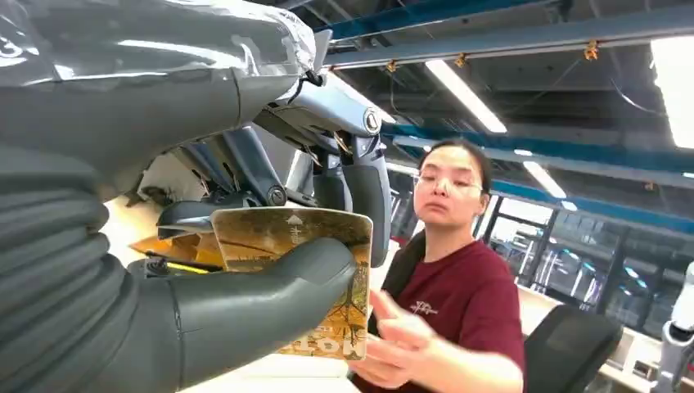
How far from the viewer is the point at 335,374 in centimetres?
57.7

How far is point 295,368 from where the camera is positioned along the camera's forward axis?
530 mm

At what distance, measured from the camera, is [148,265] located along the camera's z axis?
0.585m

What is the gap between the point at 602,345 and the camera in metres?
0.633

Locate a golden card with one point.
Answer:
(263, 233)
